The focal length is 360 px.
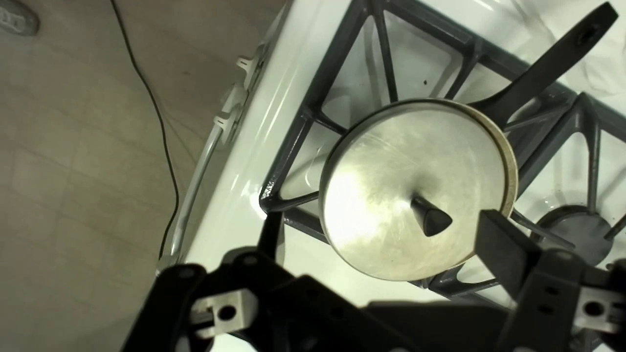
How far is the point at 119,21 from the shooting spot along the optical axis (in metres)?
1.275

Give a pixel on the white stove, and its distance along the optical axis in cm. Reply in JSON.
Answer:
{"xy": [239, 205], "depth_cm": 41.0}

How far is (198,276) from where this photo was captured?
0.344 ft

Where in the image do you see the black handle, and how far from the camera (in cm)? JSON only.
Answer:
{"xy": [543, 69], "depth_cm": 27.1}

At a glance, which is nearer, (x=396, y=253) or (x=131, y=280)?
(x=396, y=253)

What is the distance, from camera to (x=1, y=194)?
5.224ft

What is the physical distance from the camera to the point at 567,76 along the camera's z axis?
13.37 inches

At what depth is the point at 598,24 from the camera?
10.12 inches

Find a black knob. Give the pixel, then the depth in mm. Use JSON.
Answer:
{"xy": [430, 218], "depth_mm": 256}

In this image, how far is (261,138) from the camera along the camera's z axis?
379mm

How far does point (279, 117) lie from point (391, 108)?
0.133 metres

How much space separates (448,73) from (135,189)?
1.501 metres

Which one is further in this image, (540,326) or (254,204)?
(254,204)

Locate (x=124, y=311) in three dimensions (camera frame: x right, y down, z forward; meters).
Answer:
(-0.981, 0.687, 1.848)

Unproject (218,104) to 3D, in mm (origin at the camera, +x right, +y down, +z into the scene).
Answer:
(-369, -281, 1367)

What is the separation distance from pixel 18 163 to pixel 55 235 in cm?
35.9

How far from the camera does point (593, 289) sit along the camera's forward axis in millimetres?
111

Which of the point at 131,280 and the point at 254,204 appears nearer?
the point at 254,204

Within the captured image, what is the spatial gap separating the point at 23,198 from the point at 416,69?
1.874 meters

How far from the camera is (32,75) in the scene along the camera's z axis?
1376mm
